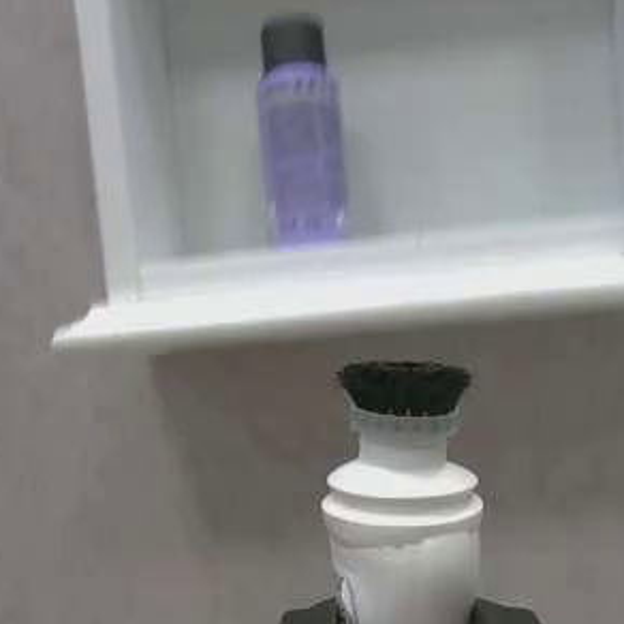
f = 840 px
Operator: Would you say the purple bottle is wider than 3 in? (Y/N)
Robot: N
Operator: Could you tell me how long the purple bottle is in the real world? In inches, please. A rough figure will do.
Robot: roughly 5 in
